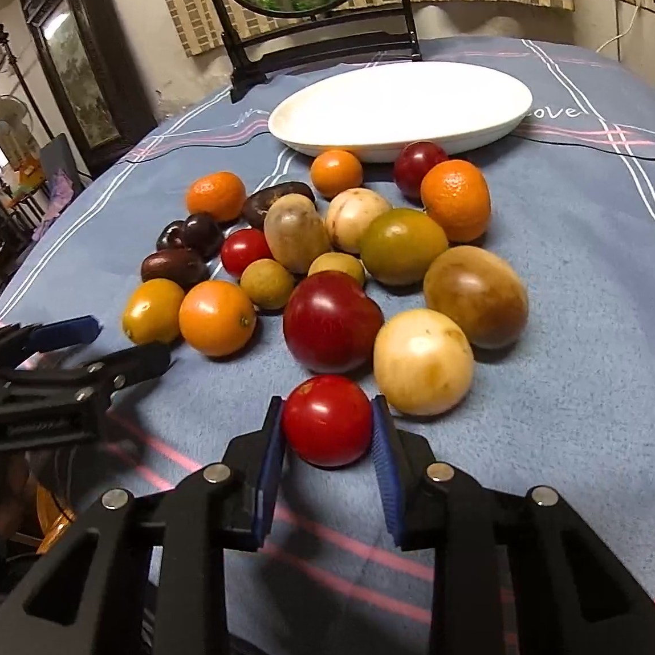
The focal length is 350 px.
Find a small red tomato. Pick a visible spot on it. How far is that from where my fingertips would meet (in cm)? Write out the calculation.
Where the fingertips would meet: pixel (333, 415), depth ≈ 12.9 cm
Small red tomato: pixel (326, 419), depth ≈ 10.7 cm
Forward = object depth − fingertip depth = 10.7 − 12.9 = -2.2 cm
Right of the fingertips ≈ -0.2 cm
Down from the fingertips ≈ -0.5 cm
Straight-line distance = √(forward² + right² + down²) = √((-2.2)² + (-0.2)² + (-0.5)²) = 2.3 cm
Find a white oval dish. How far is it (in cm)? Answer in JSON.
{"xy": [397, 105], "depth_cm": 32.2}
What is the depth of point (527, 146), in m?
0.226
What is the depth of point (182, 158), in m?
0.390
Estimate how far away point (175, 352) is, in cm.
18.1
